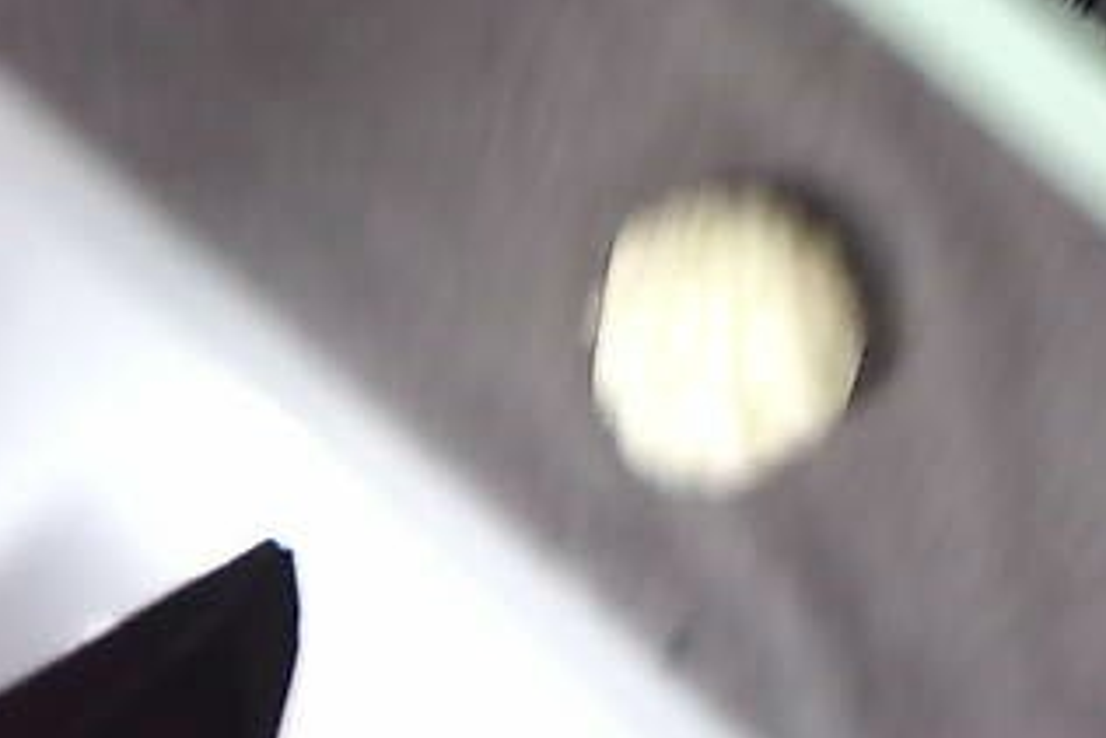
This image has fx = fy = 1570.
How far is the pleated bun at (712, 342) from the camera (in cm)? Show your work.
True span ≈ 5.3 cm
Endpoints: (596, 342), (866, 342)
Apparent span = 866 - 596 = 270 px
Depth = focal length · true span / apparent span = 1570 · 5.3 / 270 = 30.8 cm
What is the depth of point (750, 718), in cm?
33.7
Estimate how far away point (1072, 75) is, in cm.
25.9
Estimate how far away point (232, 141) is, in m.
0.35
